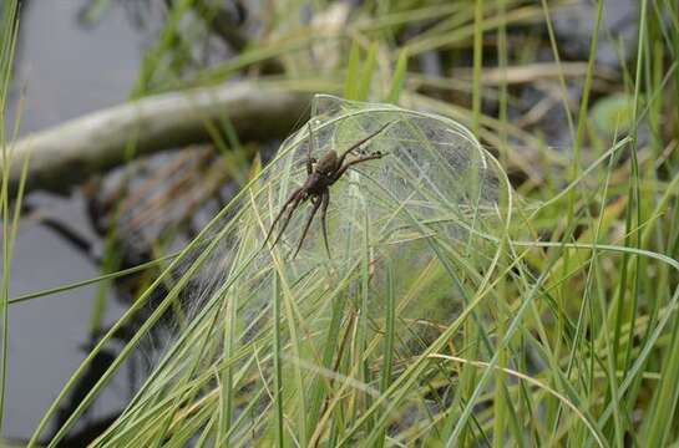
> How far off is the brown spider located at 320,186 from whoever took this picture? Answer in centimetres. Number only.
54.1
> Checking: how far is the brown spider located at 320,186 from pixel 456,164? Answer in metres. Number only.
0.068
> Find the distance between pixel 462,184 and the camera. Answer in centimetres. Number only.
57.0
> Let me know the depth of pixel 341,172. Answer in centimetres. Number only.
54.3
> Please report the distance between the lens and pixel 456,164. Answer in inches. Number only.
23.0
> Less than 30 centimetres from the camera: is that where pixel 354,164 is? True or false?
false
